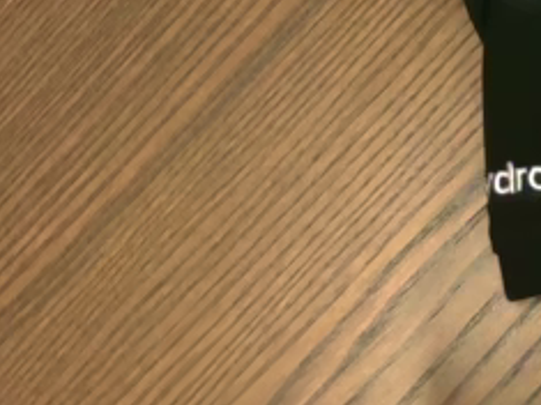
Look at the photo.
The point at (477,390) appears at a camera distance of 8.7 inches.
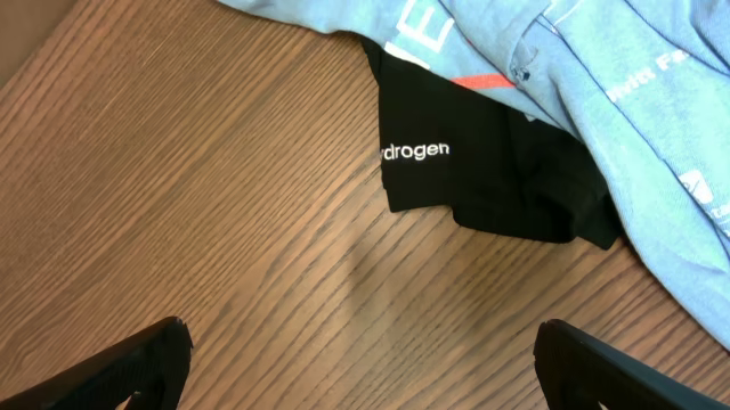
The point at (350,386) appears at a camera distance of 9.2 inches.
